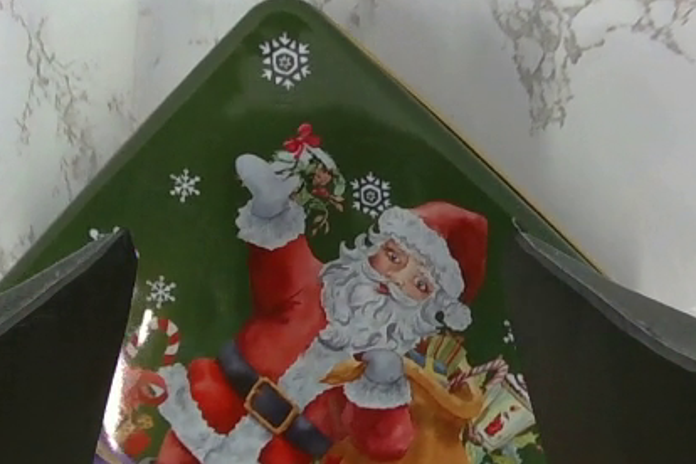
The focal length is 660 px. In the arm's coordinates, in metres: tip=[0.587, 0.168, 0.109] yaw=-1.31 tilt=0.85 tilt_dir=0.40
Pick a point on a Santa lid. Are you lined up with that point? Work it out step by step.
Santa lid: pixel (444, 234)
Spot straight below the gripper: (332, 233)
Offset right in the picture ~ 0.031 m
Offset up in the picture ~ 0.000 m
Picture right, in the arm's axes = (cos(yaw), sin(yaw)) = (cos(-1.31), sin(-1.31)) = (0.258, -0.966)
Picture up, in the arm's axes = (-sin(yaw), cos(yaw)) = (0.966, 0.258)
Move = offset right * picture right + offset up * picture up = 0.031 * (0.258, -0.966) + 0.000 * (0.966, 0.258) = (0.008, -0.030) m
Goal = tip + move = (0.587, 0.168) + (0.008, -0.030) = (0.595, 0.138) m
Distance to move = sqrt(0.008**2 + (-0.030)**2) = 0.031 m
Lined up (within 0.02 m)? 0.031 >= 0.02, so no
